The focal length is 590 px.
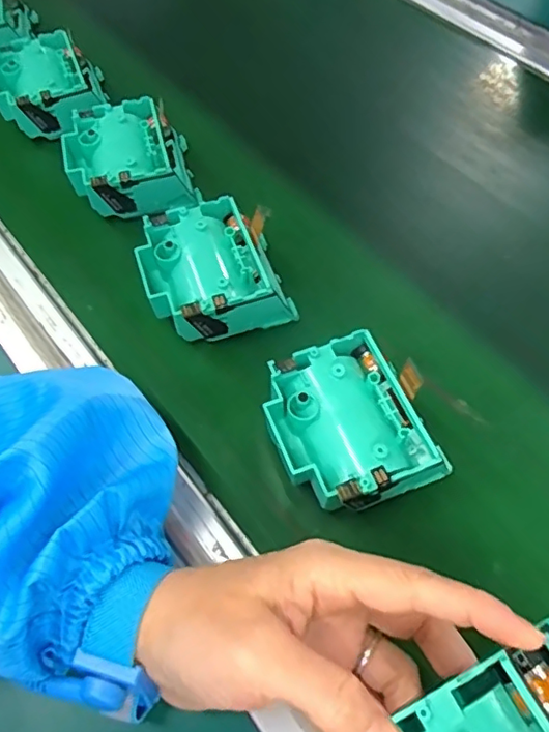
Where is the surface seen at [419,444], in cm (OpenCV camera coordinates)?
(6.9, 3.7, 29.1)

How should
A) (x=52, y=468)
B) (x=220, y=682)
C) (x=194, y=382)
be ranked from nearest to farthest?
(x=220, y=682) < (x=52, y=468) < (x=194, y=382)

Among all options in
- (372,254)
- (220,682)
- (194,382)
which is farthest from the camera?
(372,254)

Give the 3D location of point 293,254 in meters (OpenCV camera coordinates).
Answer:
(0.040, -0.236, 1.221)

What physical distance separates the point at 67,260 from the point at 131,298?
0.245 ft

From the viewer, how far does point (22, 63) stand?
1.384ft

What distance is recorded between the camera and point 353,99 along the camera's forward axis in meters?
1.055

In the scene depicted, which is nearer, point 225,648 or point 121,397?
point 225,648

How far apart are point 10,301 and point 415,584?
27.3cm

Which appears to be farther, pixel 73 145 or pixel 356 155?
pixel 356 155

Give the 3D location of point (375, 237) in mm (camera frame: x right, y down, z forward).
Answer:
(213, -273, 1236)

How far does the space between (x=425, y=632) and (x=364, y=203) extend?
1071 millimetres

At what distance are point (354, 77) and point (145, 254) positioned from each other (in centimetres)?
85.6

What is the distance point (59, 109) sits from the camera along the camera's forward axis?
40.0 cm

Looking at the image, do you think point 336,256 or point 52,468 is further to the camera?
point 336,256

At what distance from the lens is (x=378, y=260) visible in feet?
4.029

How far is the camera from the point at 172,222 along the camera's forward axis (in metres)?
0.337

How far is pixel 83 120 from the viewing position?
1.233 ft

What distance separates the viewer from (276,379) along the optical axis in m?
0.287

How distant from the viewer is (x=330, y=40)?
98.2cm

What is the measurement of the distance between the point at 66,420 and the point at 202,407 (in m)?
0.098

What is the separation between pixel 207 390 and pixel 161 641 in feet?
0.481

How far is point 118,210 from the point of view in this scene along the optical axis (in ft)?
1.217
